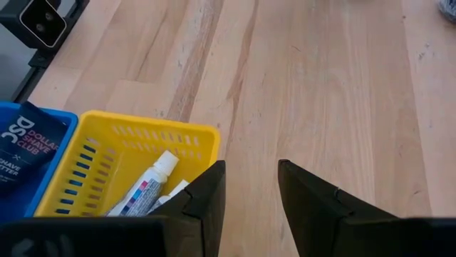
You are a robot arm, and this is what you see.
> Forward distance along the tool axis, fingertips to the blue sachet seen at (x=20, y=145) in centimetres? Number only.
7.0
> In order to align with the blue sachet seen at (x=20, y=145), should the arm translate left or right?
left
